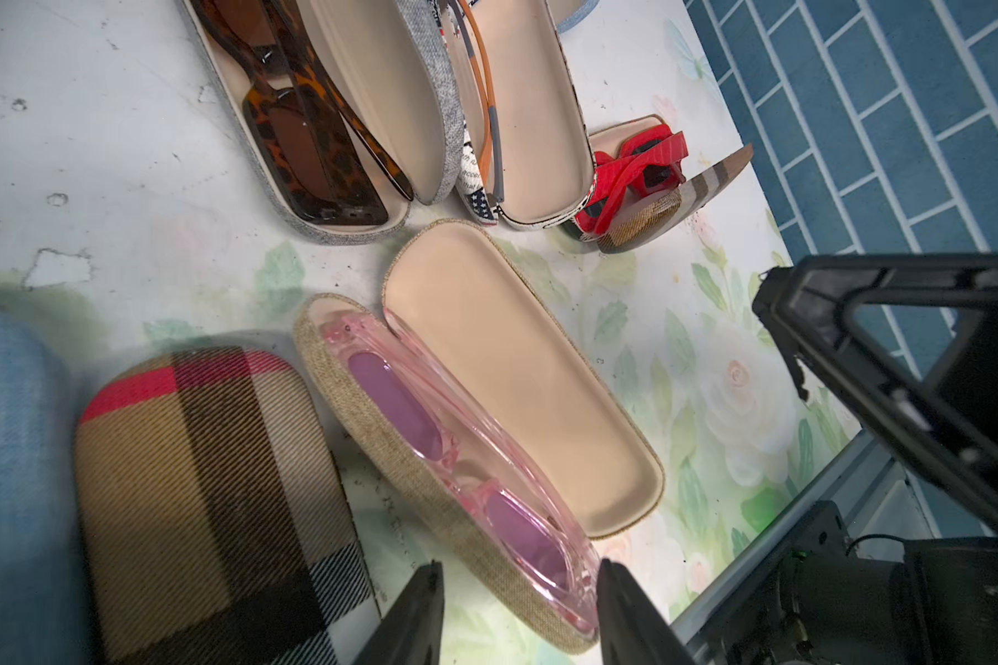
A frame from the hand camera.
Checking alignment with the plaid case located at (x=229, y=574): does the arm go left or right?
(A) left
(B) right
A
